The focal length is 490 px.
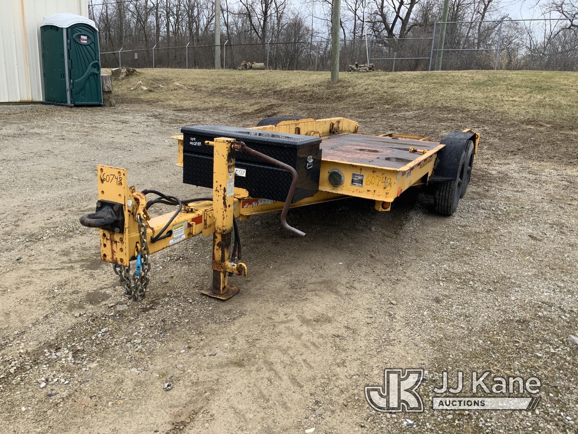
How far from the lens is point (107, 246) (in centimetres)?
289

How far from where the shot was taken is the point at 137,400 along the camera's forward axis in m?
2.63

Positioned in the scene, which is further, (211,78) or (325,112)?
(211,78)

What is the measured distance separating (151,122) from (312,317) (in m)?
11.3

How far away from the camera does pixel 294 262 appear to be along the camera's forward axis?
4.54 m

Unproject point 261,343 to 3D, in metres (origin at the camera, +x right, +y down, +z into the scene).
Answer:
(-0.18, 0.82, 3.19)

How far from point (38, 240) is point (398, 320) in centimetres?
350

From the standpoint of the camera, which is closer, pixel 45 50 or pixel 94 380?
pixel 94 380

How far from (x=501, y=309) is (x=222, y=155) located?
2.45 meters

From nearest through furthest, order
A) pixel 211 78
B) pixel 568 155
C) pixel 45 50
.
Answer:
pixel 568 155 → pixel 45 50 → pixel 211 78

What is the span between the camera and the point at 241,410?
2592mm

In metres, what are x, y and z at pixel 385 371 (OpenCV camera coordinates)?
(0.58, 0.93, 2.97)

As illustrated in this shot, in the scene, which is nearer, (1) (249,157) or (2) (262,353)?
(2) (262,353)

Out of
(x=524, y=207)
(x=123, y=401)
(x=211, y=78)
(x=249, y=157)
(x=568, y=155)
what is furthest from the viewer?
(x=211, y=78)

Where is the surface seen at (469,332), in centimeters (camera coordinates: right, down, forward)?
(128, 81, 347)

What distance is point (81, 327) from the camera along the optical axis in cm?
329

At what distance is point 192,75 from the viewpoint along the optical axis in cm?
2303

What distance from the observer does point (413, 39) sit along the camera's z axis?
75.2ft

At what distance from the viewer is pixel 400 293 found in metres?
4.02

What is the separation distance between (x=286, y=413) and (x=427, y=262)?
8.50 ft

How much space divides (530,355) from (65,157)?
26.1 ft

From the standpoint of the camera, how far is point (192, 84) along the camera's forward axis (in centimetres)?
2095

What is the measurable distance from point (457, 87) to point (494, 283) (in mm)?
12866
